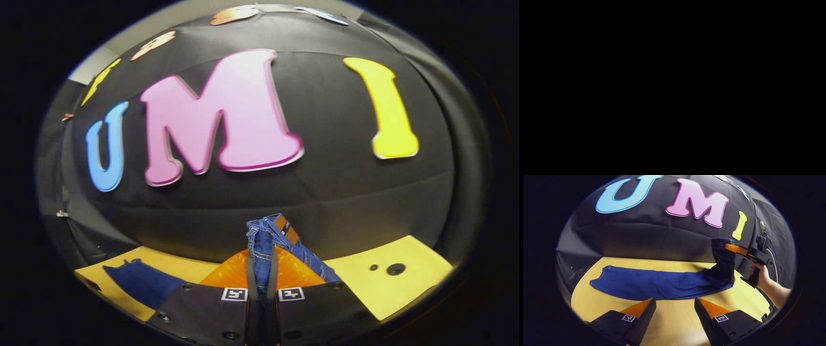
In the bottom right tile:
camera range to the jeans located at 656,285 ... 13 inches.
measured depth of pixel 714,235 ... 18 inches.
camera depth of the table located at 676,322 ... 8 inches.
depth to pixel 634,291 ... 11 inches.
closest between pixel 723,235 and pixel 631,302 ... Pixel 631,302.
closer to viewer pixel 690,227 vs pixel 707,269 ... Pixel 690,227.
